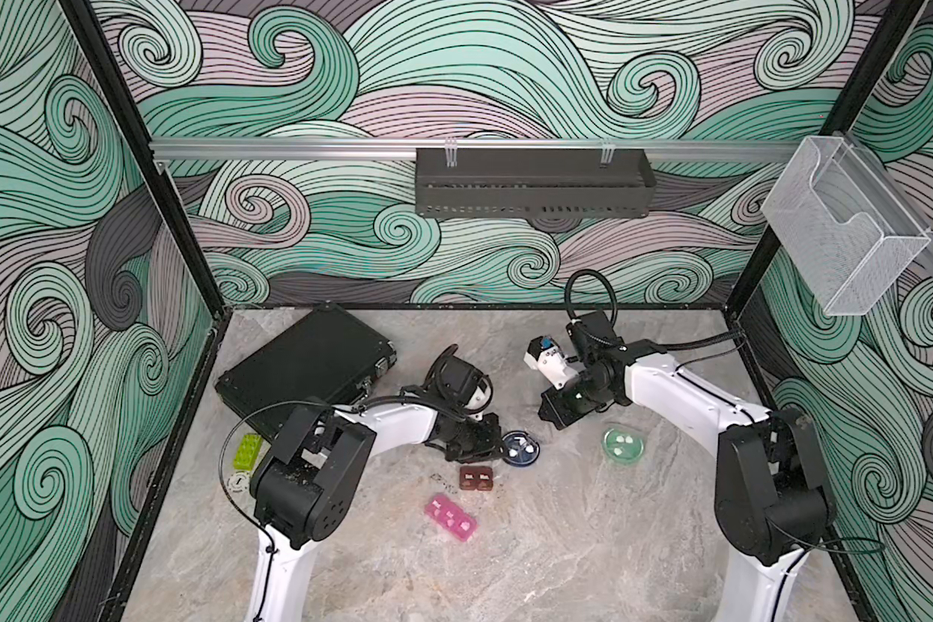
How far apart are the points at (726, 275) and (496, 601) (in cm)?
85.8
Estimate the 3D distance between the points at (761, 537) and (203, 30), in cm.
100.2
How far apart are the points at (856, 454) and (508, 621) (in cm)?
64.7
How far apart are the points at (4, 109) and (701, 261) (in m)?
1.229
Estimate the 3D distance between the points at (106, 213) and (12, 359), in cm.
30.4
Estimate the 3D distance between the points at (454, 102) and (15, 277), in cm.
68.7
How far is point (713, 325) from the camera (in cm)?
120.8
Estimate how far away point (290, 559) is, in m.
0.570
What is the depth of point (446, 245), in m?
1.156
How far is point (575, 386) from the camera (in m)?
0.832
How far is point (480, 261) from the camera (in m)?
1.196
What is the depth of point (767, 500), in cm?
51.1
